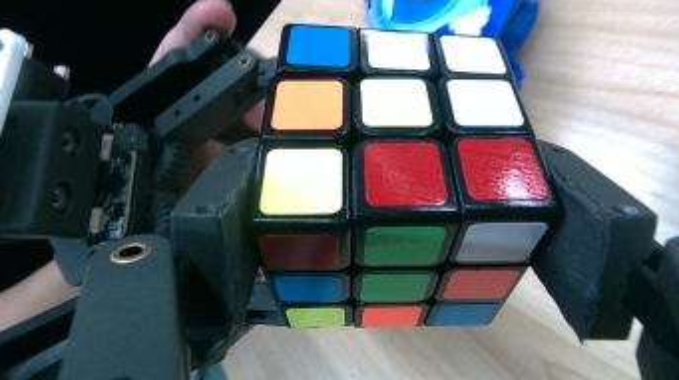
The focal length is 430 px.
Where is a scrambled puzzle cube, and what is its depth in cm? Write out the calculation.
Position in the image: (407, 211)
Endpoints: (258, 173), (549, 181)
Size in the image = √((549 − 258)² + (181 − 173)²) = 291 px
Physical size ≈ 5.6 cm
Distance from the camera = focal length × physical size ÷ size in the image = 430 × 5.6 ÷ 291 = 8.3 cm
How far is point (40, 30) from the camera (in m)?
0.778
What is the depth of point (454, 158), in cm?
8.6
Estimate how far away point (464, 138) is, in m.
0.090
